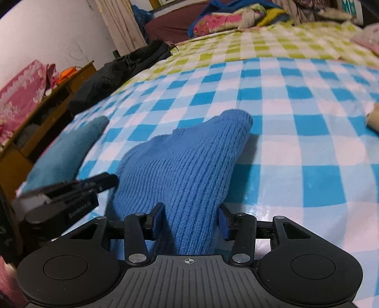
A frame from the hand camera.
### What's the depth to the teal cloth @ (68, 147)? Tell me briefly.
The range from the camera to the teal cloth @ (68, 147) is 38.5 centimeters.

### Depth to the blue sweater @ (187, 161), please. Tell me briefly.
From where the picture was taken, the blue sweater @ (187, 161) is about 16.1 centimeters away.

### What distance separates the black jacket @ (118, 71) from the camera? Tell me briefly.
The depth of the black jacket @ (118, 71) is 77.8 centimeters.

